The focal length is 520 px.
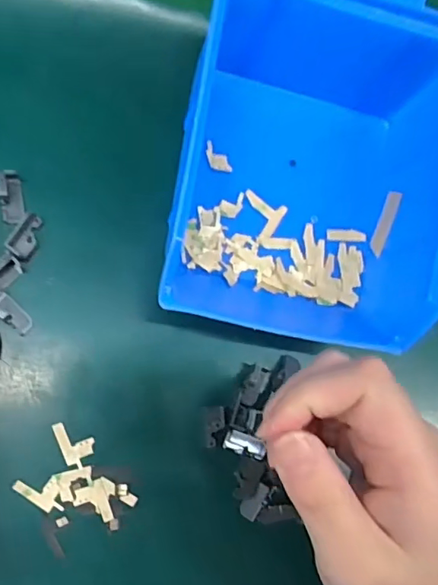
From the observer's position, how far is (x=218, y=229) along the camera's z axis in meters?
0.281

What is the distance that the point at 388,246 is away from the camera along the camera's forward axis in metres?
0.289

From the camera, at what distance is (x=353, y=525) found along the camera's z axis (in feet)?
0.565

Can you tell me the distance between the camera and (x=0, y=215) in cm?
25.7

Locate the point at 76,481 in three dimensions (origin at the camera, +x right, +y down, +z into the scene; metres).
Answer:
(-0.072, 0.095, 0.239)

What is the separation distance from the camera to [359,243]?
1.005 feet

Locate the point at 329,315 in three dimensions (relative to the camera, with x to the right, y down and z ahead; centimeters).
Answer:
(5.5, 1.6, 28.0)

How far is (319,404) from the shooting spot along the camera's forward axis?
0.588 feet

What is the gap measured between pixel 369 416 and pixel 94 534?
0.150 m

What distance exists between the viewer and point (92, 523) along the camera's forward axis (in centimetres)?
23.6

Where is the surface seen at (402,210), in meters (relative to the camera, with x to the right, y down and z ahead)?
(0.087, -0.034, 0.284)

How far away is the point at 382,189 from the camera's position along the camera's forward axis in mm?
301

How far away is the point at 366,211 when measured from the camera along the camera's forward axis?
304mm
